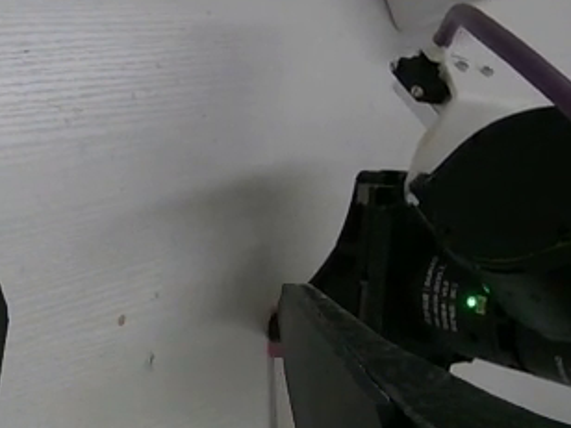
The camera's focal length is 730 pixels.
(1) Need to know if pixel <2, 323> is further from the camera than pixel <269, 178>.
Solution: Nope.
(2) Range to pixel <366, 158> (m)? Leave out the unit.
Solution: 0.484
(3) What's the distance to pixel <280, 186> from the camera position (m)? Leave out the unit.
Solution: 0.441
(4) How much distance separates the camera from pixel <230, 369> (m)? Leave out the unit.
Solution: 0.404
